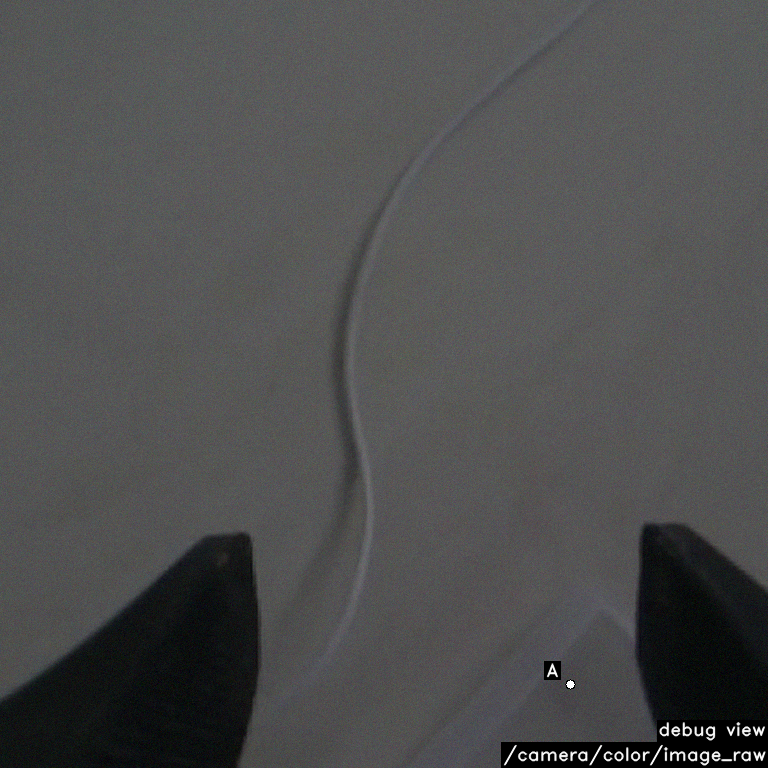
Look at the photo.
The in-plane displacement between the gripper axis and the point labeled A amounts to three centimetres to the right and five centimetres down.
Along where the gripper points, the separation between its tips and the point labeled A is four centimetres.
